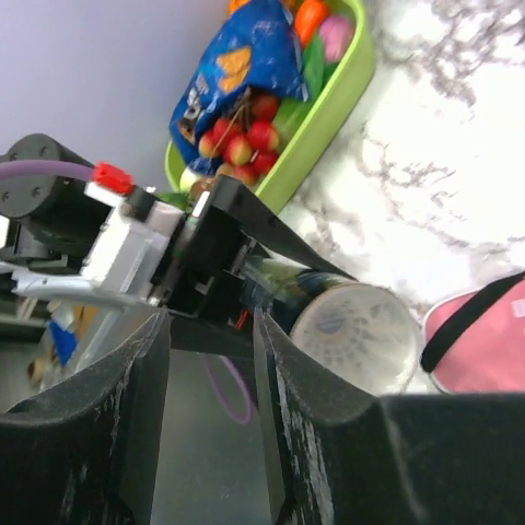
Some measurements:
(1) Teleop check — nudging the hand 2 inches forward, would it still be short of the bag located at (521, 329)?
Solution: Yep.
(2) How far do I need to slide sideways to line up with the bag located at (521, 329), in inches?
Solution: Right: 10.0 inches.
